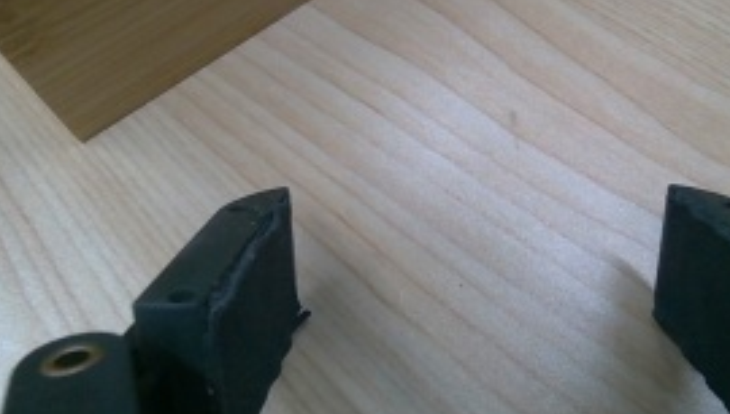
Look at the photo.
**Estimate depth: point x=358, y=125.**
around 125 mm

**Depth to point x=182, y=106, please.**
around 131 mm

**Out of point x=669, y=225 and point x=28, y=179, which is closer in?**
point x=669, y=225

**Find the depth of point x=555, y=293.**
around 103 mm

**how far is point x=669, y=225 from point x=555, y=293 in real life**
around 27 mm

